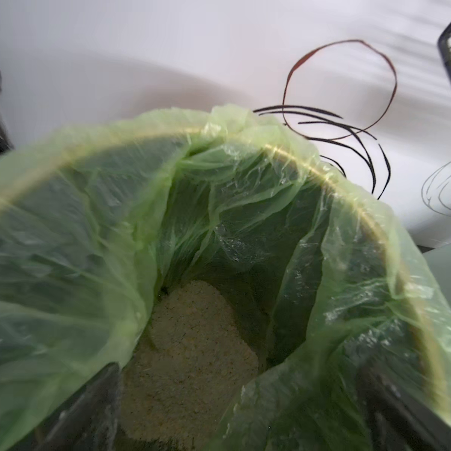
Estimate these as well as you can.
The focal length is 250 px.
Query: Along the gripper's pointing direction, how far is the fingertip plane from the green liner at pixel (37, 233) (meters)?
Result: 0.034m
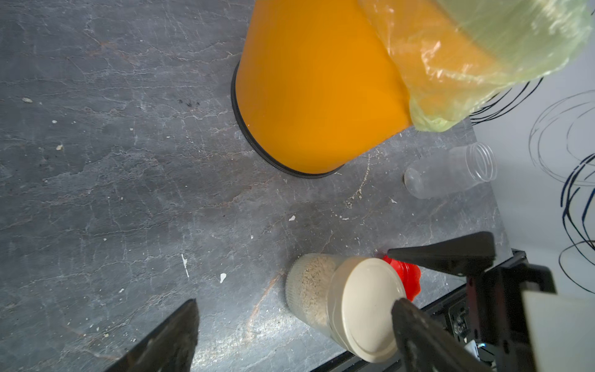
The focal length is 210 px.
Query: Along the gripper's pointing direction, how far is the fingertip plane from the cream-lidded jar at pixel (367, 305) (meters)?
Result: 0.056m
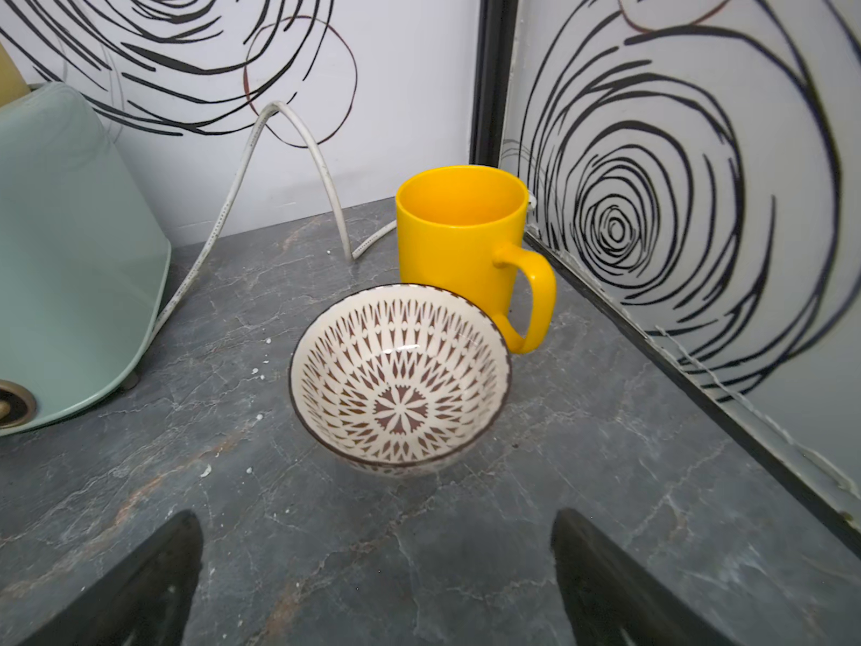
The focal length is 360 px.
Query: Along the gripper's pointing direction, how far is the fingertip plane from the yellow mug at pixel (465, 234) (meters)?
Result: 0.135m
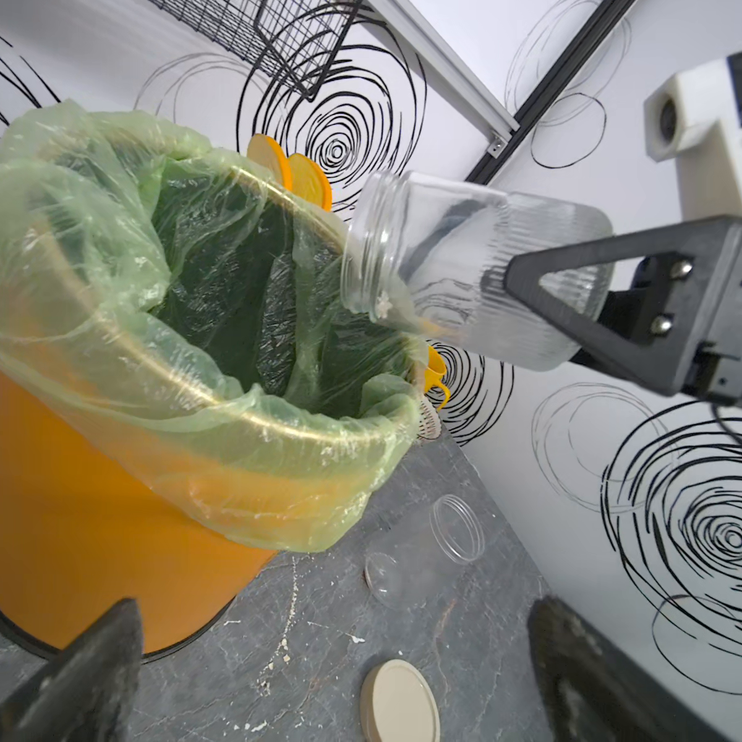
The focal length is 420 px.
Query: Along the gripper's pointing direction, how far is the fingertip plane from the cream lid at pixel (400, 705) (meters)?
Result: 0.152m
